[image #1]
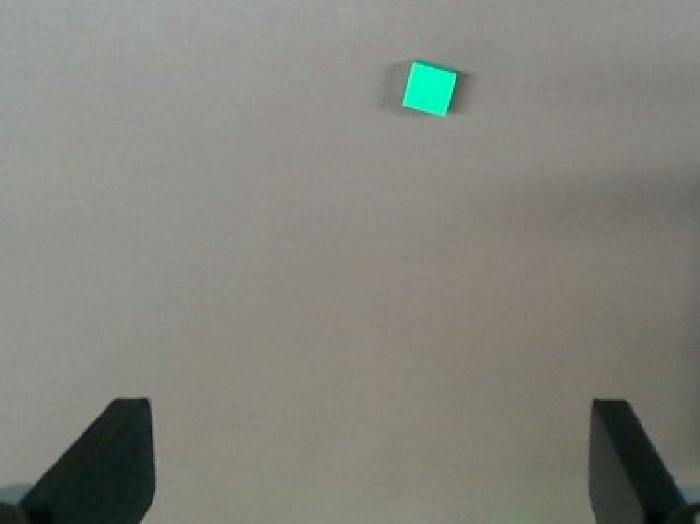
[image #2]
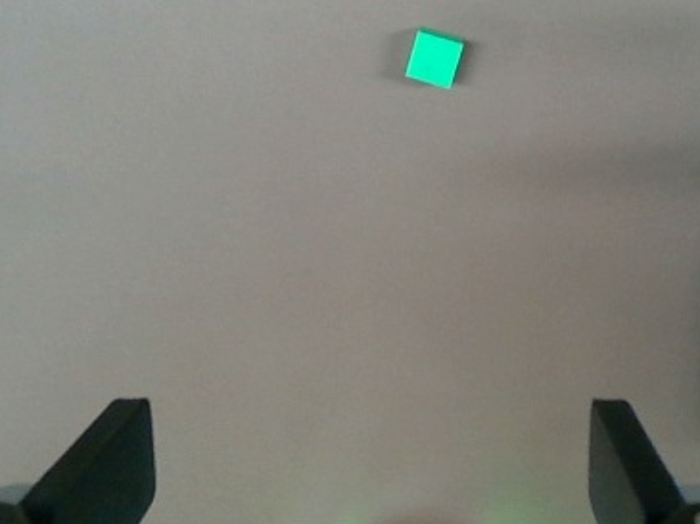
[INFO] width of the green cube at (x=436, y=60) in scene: 3.7 cm
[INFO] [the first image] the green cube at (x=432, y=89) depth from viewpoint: 57.3 cm
